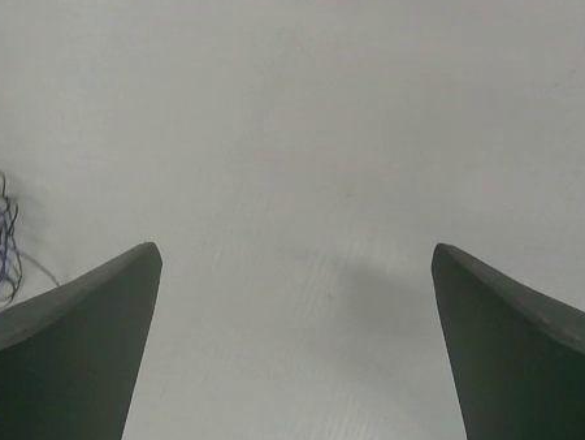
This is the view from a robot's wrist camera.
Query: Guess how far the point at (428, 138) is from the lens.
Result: 37.0cm
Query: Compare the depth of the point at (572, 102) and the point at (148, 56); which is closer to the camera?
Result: The point at (572, 102)
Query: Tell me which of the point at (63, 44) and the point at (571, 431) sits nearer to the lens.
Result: The point at (571, 431)
